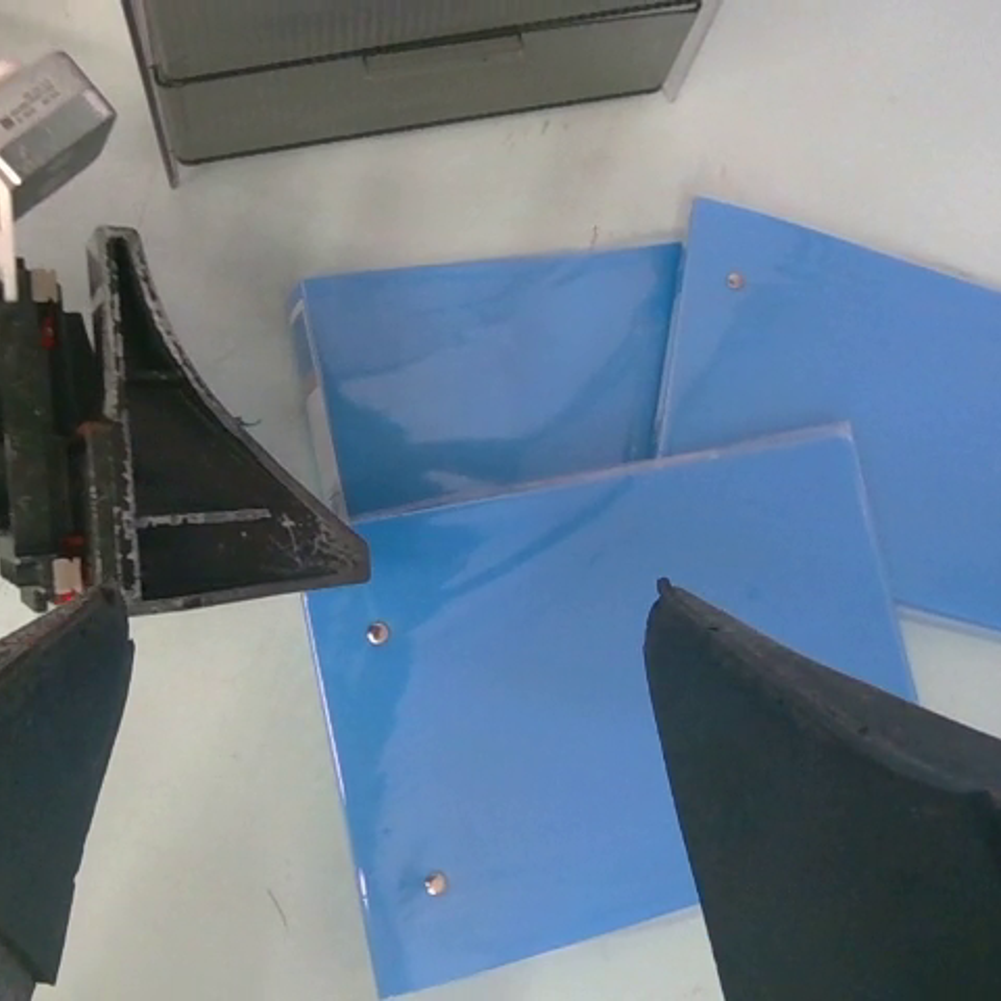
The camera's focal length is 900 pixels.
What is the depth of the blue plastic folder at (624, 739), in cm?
32.0
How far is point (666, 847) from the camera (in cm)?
32.1
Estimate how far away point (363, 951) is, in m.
0.32
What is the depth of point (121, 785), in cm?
33.2
